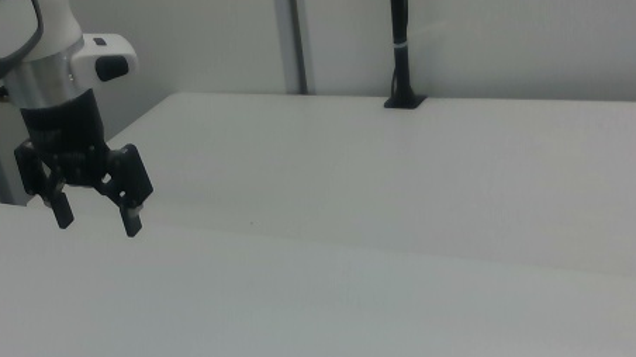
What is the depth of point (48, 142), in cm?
84.7
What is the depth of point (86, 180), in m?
0.887
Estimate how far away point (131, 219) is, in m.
0.911
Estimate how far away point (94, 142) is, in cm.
86.2
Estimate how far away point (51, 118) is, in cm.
82.9
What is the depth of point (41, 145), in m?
0.853
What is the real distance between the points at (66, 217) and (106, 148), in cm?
12.3
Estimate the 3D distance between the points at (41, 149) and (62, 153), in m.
0.023
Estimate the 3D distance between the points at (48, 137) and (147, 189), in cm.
11.5
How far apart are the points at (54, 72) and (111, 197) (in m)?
0.150
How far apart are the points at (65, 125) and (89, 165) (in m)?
0.057
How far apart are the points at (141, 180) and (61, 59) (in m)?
0.152
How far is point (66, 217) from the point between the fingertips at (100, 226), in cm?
4.5
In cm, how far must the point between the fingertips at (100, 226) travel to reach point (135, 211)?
6.0
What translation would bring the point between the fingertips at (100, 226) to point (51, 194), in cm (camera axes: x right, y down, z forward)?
-5.1, -3.4, -1.8
